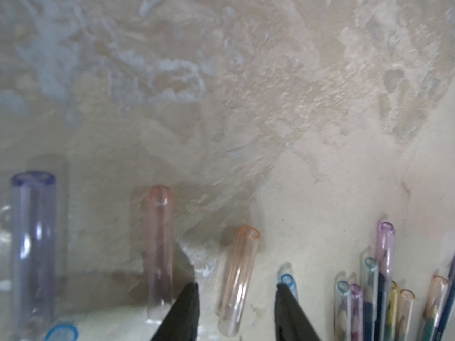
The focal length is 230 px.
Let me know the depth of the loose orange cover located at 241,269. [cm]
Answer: Roughly 10.6 cm.
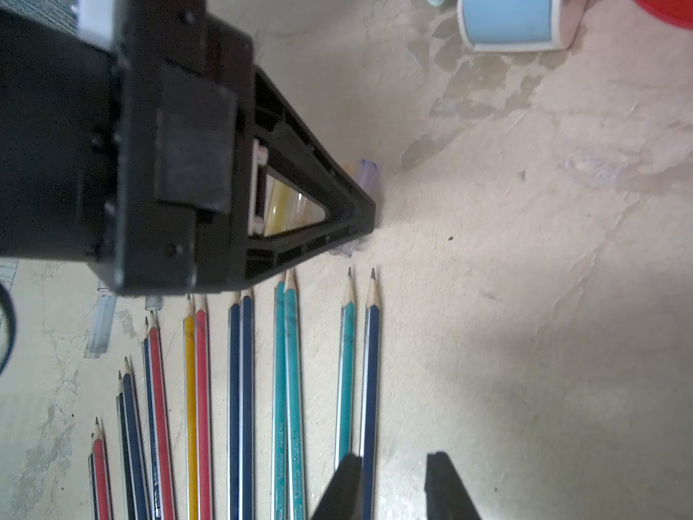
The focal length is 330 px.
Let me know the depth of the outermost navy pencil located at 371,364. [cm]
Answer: Roughly 16.0 cm.
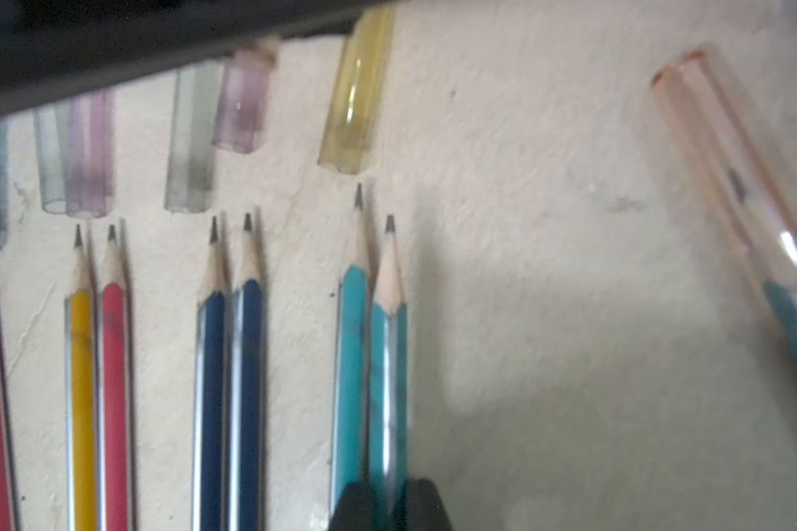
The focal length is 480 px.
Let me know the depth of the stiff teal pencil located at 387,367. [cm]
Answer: Roughly 10.4 cm.
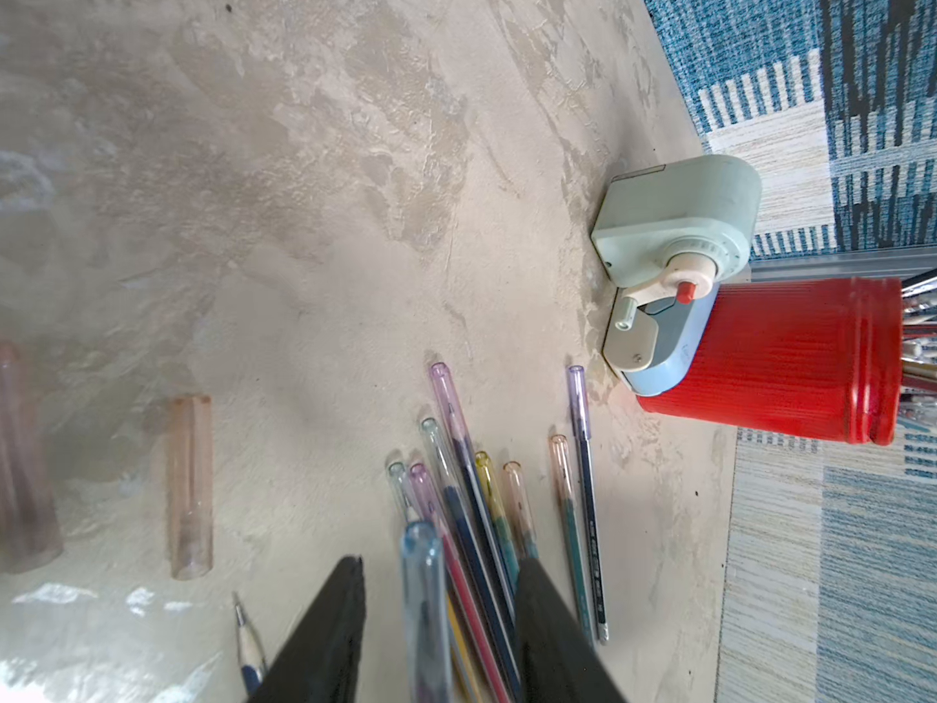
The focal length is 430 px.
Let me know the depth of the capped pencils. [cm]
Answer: Roughly 19.5 cm.
